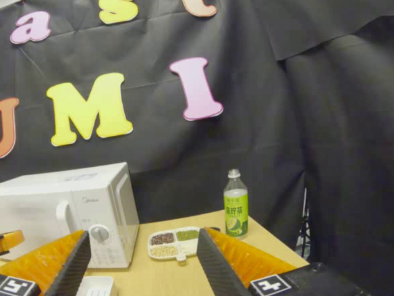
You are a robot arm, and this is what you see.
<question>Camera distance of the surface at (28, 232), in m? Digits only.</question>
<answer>0.355</answer>
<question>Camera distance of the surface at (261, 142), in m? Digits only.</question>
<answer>0.892</answer>
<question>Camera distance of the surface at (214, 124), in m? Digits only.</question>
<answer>0.873</answer>
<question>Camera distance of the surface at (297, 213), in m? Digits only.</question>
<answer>0.924</answer>
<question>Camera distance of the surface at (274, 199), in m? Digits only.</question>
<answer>0.904</answer>
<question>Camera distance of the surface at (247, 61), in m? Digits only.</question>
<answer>0.888</answer>
